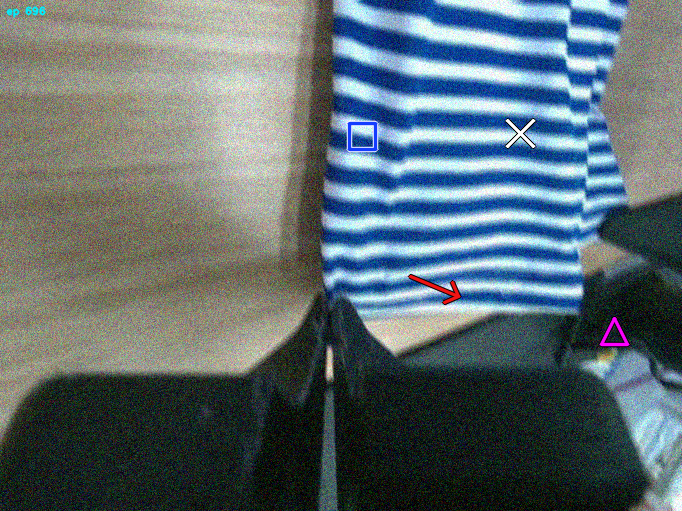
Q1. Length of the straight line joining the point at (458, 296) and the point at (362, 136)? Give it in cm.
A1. 8cm

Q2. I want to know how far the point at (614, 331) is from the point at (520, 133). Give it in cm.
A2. 25cm

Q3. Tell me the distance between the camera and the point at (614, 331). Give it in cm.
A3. 34cm

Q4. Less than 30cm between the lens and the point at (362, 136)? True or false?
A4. true

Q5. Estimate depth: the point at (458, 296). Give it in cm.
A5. 18cm

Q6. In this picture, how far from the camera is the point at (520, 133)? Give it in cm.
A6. 16cm

